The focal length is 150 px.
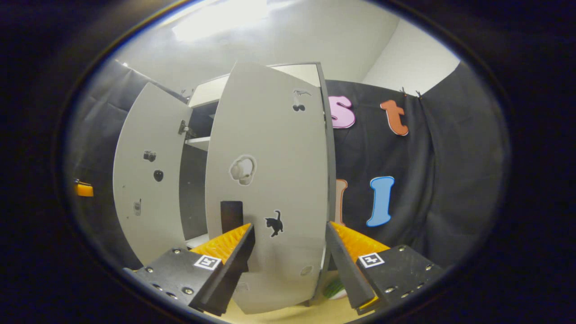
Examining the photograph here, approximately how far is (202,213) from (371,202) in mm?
859

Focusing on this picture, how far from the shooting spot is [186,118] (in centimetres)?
42.9

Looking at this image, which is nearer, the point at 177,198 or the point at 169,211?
the point at 169,211

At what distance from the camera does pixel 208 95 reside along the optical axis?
0.45 meters

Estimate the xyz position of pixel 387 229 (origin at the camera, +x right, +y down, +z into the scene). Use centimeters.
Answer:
(59.2, 43.3, 63.5)

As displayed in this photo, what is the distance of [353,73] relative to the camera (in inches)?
64.36

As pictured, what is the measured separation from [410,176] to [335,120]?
1.972 ft

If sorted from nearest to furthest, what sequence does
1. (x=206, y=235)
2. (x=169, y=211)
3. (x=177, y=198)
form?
(x=169, y=211), (x=177, y=198), (x=206, y=235)

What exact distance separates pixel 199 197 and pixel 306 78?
27.13 inches

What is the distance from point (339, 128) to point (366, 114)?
8.55 inches

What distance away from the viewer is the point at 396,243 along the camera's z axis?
602mm

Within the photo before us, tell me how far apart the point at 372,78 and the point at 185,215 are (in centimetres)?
244.2

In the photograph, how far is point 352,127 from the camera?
28.56 inches

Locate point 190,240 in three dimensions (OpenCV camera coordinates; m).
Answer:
(-0.414, 0.355, 0.423)

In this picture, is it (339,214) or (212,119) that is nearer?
(212,119)

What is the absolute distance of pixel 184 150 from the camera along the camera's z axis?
0.45 metres

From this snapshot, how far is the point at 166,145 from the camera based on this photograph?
1.150 feet

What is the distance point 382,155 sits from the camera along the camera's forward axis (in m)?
0.69

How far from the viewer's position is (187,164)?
469 mm

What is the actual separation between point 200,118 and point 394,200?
3.640ft

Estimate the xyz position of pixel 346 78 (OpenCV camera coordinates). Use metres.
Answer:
(0.933, -1.589, 1.791)

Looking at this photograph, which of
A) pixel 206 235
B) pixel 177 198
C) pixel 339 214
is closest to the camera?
pixel 177 198

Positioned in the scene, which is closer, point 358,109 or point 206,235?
point 206,235
